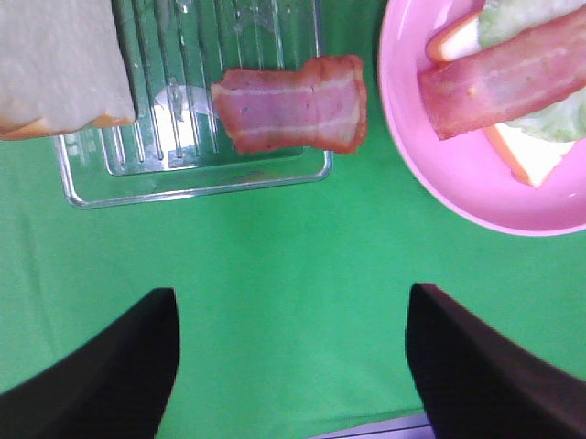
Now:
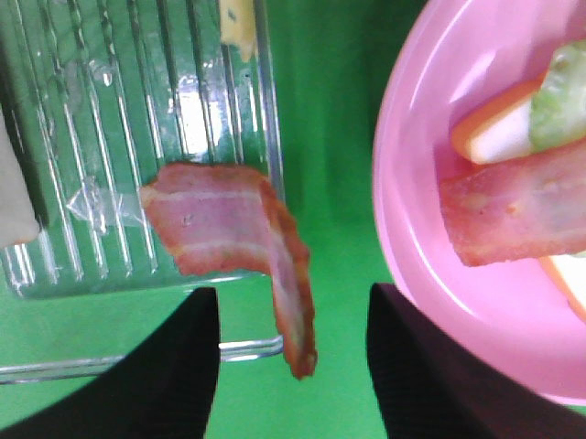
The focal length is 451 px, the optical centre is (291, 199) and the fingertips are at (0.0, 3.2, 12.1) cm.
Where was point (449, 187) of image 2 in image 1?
[428, 78]
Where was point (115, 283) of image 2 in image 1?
[188, 162]
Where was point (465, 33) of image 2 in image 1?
out of view
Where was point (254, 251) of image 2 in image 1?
[293, 132]
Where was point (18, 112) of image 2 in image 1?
[123, 29]
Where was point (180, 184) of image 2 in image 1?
[240, 83]
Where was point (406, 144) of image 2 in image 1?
[397, 54]
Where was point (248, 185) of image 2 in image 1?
[288, 83]
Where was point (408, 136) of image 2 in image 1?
[399, 49]
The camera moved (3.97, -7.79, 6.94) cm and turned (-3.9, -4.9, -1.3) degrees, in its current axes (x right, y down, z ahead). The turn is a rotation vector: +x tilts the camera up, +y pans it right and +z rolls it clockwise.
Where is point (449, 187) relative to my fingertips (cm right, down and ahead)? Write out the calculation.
Match in image 1: (428, 78)
Lens distortion: small
Corrected for the turn = (428, 78) rotated by (3.9, 4.9, 1.3) degrees = (478, 44)
Parallax in y = 44 - 187 = -143 px
Pixels from centre = 44 - 199 = -155 px
Depth = (focal length * move down - pixels from centre * move ahead) / parallax = (451 * (-7.79) - (-155) * 6.94) / (-143) = (-3513.29 - (-1075.7)) / (-143) = -2437.59 / (-143) = 17.0 cm
Right of the camera = (x - centre x) * depth / focal length = (449 - 291) * 17.0 / 451 = 6.0 cm
Down from the camera = (y - centre y) * depth / focal length = (187 - 199) * 17.0 / 451 = -0.5 cm
From the fingertips = (right, down, depth) - fingertips = (6.0, -0.5, 17.0) - (0.0, 3.2, 12.1) = (6.0, -3.7, 4.9) cm
Is that point where the fingertips would close? no
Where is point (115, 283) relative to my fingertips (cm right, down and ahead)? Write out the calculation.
Match in image 1: (188, 162)
Lens distortion: small
Corrected for the turn = (188, 162) rotated by (3.9, 4.9, 1.3) degrees = (228, 130)
Parallax in y = 130 - 283 = -153 px
Pixels from centre = 130 - 199 = -69 px
Depth = (focal length * move down - pixels from centre * move ahead) / parallax = (451 * (-7.79) - (-69) * 6.94) / (-153) = (-3513.29 - (-478.86)) / (-153) = -3034.43 / (-153) = 19.8 cm
Right of the camera = (x - centre x) * depth / focal length = (115 - 291) * 19.8 / 451 = -7.7 cm
Down from the camera = (y - centre y) * depth / focal length = (283 - 199) * 19.8 / 451 = 3.7 cm
From the fingertips = (right, down, depth) - fingertips = (-7.7, 3.7, 19.8) - (0.0, 3.2, 12.1) = (-7.7, 0.5, 7.7) cm
Is that point where the fingertips would close? no
